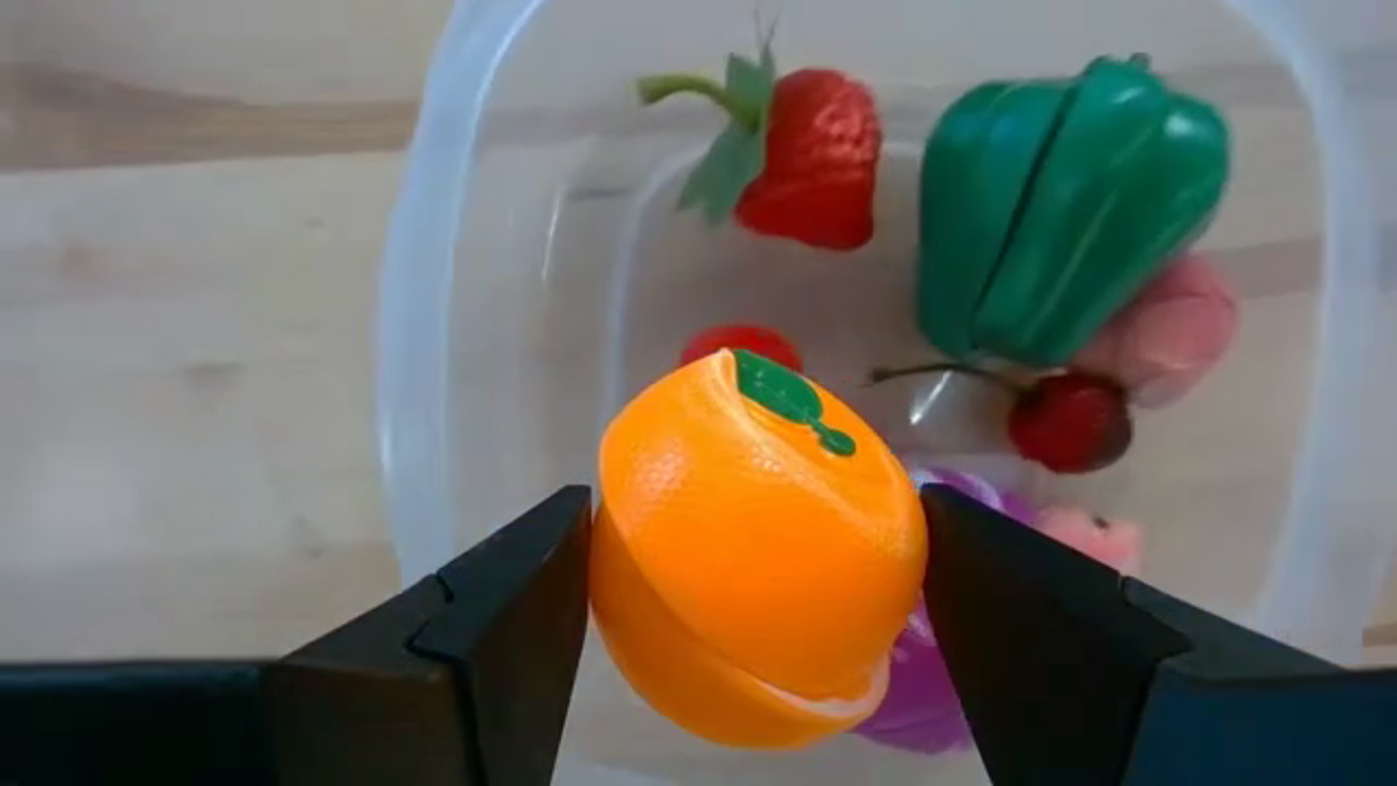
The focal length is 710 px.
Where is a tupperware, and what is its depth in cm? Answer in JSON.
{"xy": [555, 282], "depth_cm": 15.6}
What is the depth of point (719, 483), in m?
0.091
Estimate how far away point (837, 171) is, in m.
0.124
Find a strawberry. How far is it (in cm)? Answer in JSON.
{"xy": [789, 167], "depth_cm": 12.5}
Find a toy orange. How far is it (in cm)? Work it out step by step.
Pixel: (758, 538)
Endpoints: (595, 535), (923, 564)
Span in the image = sqrt((923 - 595)^2 + (564 - 535)^2) = 329 px
Actual span ≈ 4.4 cm
Distance from the camera = focal length * actual span / span in the image = 710 * 4.4 / 329 = 9.5 cm
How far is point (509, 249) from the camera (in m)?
0.155
